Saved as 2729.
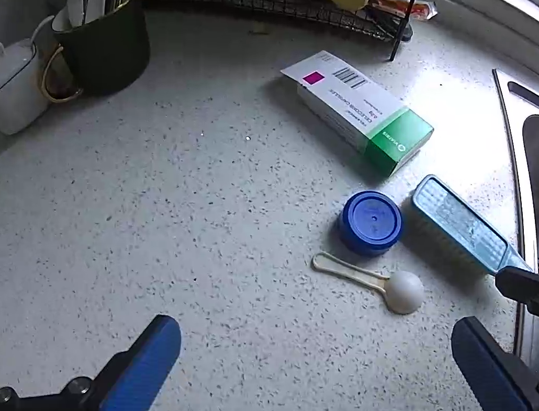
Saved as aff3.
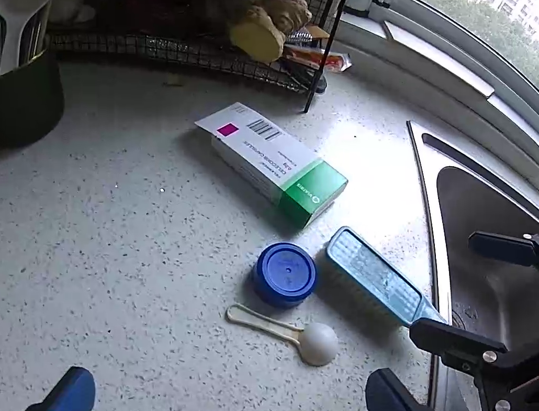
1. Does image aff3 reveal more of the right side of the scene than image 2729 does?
Yes.
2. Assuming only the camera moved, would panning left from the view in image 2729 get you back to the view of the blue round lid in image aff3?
No.
